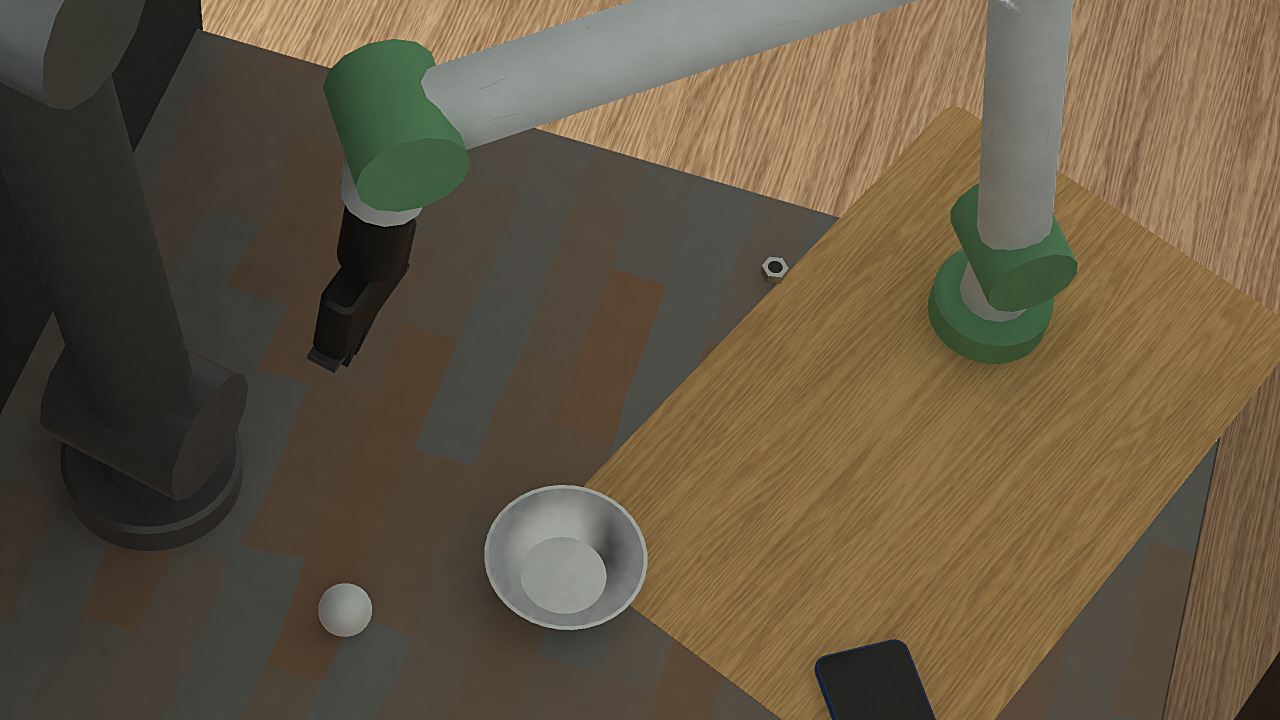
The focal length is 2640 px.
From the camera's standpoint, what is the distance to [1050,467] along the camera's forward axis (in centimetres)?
211.2

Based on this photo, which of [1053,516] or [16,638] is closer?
[16,638]

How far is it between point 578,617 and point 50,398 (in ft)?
1.387

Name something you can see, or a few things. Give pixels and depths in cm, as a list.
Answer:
- bowl (565,557): 202.4 cm
- ball (345,610): 194.6 cm

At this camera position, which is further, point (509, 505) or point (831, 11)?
point (509, 505)

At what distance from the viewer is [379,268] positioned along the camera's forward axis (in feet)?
5.899

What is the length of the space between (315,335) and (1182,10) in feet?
6.024

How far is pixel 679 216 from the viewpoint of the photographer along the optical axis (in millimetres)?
2211

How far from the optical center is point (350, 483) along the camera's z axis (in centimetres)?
204.7

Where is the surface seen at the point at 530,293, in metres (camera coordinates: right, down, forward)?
(-0.089, -0.054, 2.156)

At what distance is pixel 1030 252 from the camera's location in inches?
80.53

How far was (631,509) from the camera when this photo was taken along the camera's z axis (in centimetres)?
205.6

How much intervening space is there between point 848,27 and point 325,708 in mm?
1593

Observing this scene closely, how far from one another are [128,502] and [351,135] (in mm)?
439

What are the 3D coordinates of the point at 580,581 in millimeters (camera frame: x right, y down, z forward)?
(-45, 169, 2014)

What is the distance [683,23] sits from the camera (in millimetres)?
1693

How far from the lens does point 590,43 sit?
1689 mm
